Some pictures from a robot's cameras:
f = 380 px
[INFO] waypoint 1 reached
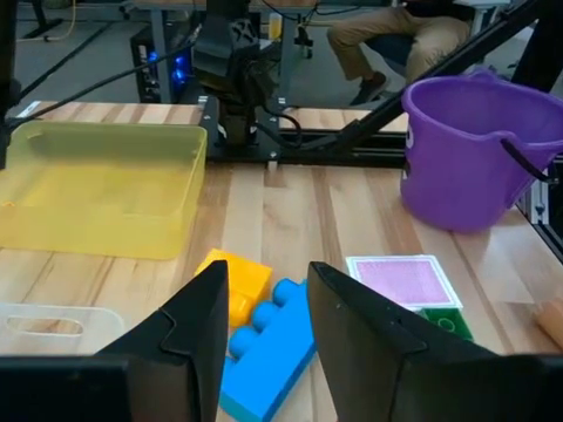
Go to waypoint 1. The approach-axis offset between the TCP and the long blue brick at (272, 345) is 0.146 m.
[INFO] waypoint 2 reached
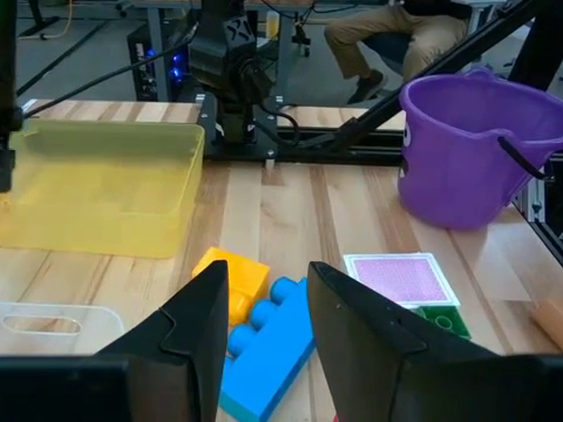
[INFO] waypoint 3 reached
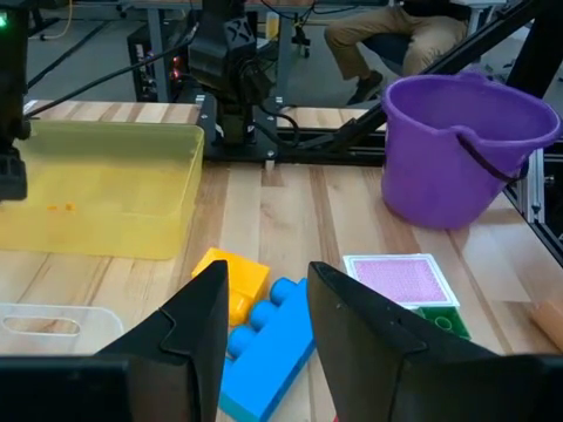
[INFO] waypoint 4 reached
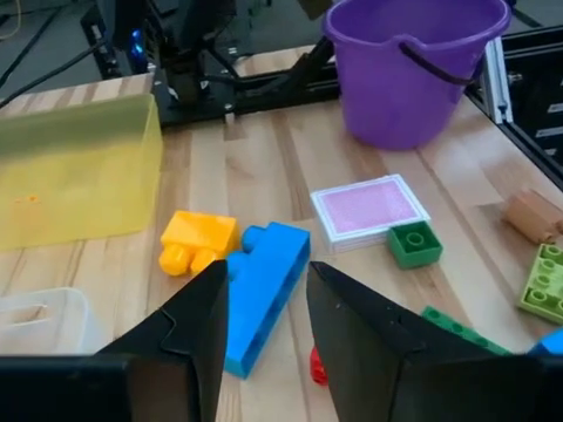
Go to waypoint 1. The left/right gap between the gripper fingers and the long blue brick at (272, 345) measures 0.017 m to the right.
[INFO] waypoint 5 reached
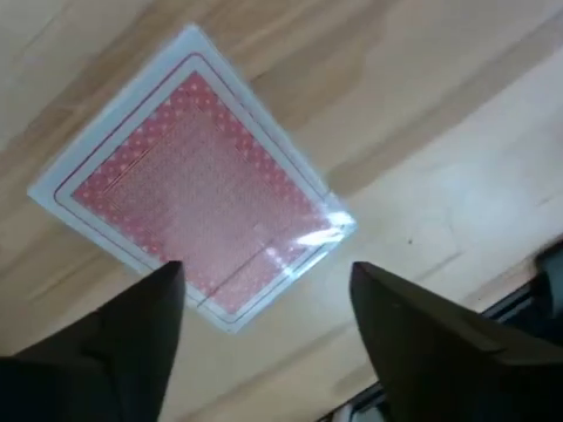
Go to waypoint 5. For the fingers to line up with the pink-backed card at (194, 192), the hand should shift 0.026 m to the left.
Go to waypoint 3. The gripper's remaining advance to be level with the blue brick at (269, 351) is 0.140 m.
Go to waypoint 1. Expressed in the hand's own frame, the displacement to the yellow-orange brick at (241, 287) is 0.007 m to the left, 0.124 m down and 0.203 m forward.
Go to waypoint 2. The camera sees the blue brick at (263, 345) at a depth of 0.294 m.
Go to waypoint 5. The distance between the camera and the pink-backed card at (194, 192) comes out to 0.144 m.
